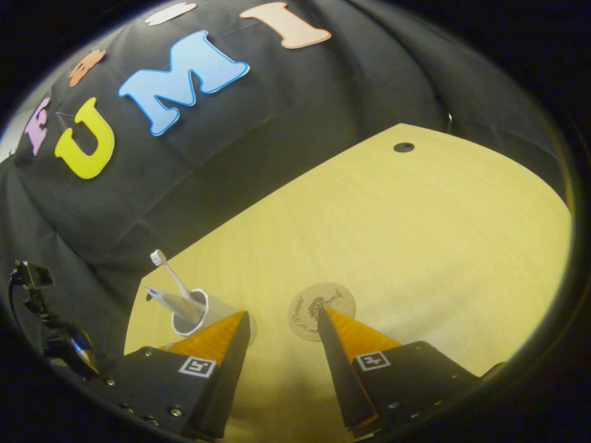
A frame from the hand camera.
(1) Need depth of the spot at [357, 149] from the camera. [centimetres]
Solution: About 51.9cm.
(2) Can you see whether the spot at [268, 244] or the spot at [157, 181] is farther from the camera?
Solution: Farther: the spot at [157, 181]
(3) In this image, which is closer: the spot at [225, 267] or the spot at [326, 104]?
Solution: The spot at [225, 267] is the nearer one.
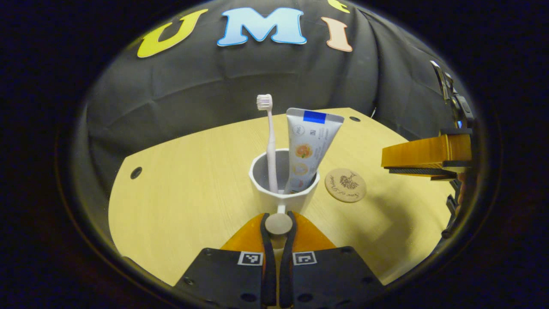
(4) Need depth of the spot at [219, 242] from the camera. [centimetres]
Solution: About 18.0cm.
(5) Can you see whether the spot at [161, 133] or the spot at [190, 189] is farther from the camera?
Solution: Farther: the spot at [161, 133]
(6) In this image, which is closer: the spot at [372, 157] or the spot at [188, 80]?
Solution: The spot at [372, 157] is the nearer one.
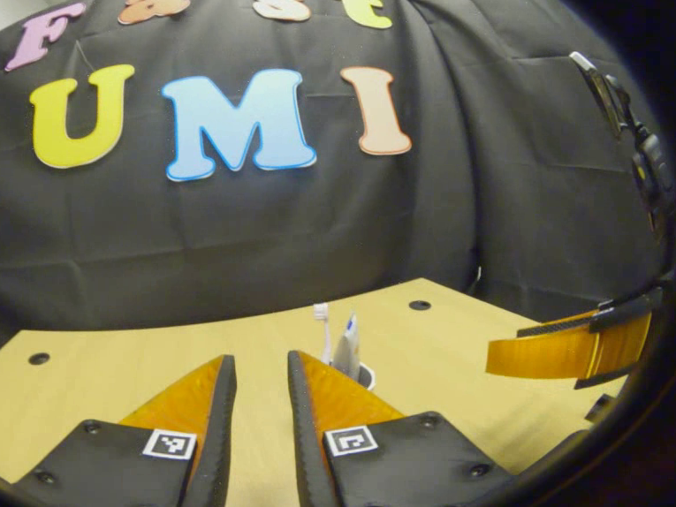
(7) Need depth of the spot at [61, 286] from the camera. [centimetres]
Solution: About 56.0cm.
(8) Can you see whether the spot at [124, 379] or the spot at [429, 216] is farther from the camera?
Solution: Farther: the spot at [429, 216]
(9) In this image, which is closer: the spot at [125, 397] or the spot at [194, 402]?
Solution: The spot at [194, 402] is the nearer one.
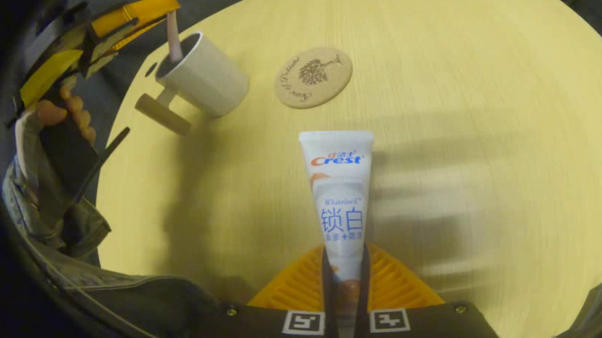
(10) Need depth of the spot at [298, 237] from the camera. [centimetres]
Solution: About 18.3cm.
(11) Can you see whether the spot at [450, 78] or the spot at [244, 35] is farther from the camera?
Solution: Farther: the spot at [244, 35]
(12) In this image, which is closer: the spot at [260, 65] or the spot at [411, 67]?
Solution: The spot at [411, 67] is the nearer one.
